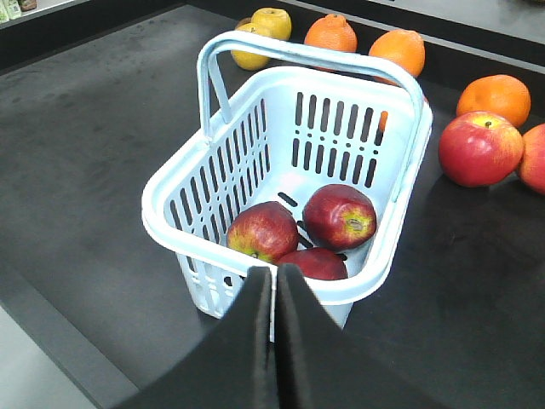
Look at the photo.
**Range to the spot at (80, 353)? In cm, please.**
Approximately 36.7 cm.

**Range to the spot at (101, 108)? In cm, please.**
Approximately 68.7 cm.

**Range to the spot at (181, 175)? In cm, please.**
Approximately 35.8 cm.

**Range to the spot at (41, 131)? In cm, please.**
Approximately 64.1 cm.

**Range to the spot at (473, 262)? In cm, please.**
Approximately 47.5 cm.

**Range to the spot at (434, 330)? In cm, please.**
Approximately 41.4 cm.

